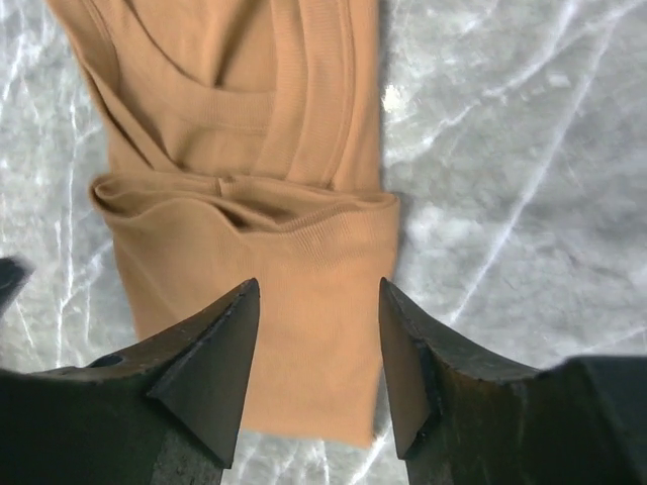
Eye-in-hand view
Which of the point at (58, 189) and the point at (366, 99) is at the front, depth-wise?
A) the point at (366, 99) B) the point at (58, 189)
Answer: A
How far from the camera would you say the point at (604, 332) is?
A) 36.4 centimeters B) 21.2 centimeters C) 12.3 centimeters
Answer: B
Which has more distance from the camera: the point at (64, 268) or the point at (90, 92)?
A) the point at (90, 92) B) the point at (64, 268)
Answer: B
Determine whether the point at (153, 111) or the point at (174, 372) is closer to the camera.
A) the point at (153, 111) B) the point at (174, 372)
Answer: B
The point at (64, 268) from the point at (153, 111), distance?
A) 9.5 centimeters B) 16.6 centimeters C) 5.5 centimeters
Answer: B
